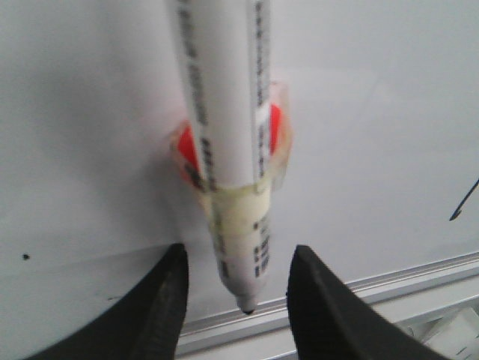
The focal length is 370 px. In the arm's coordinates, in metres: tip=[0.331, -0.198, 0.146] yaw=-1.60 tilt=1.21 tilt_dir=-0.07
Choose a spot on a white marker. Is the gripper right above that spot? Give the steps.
White marker: pixel (221, 35)
Going straight down, the gripper lands at: (238, 270)
Offset right in the picture ≈ -0.016 m
Offset up in the picture ≈ -0.015 m (measured parallel to the ground, though from here the point appears above the landing spot)
Picture right, in the arm's axes = (cos(yaw), sin(yaw)) = (cos(-1.60), sin(-1.60)) = (-0.029, -1.000)
Picture up, in the arm's axes = (-sin(yaw), cos(yaw)) = (1.000, -0.029)
Move = offset right * picture right + offset up * picture up = -0.016 * (-0.029, -1.000) + (-0.015) * (1.000, -0.029) = (-0.015, 0.016) m
Goal = tip + move = (0.331, -0.198) + (-0.015, 0.016) = (0.316, -0.182) m
Distance to move = sqrt((-0.015)^2 + 0.016^2) = 0.022 m
Lined up (within 0.02 m)? 0.022 >= 0.02, so no
